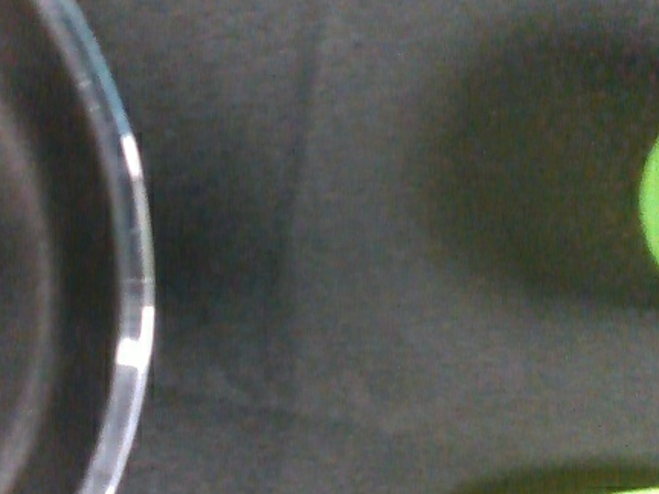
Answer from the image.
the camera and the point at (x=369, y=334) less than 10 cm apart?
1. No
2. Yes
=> 1
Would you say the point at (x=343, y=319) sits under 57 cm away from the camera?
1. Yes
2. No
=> 1
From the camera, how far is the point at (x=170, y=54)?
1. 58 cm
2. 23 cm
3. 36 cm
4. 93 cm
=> 2
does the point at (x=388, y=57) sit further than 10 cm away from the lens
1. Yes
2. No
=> 1
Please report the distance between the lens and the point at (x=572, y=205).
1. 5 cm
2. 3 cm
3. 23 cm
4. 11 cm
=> 3
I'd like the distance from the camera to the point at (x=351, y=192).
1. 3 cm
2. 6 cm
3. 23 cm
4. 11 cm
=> 3
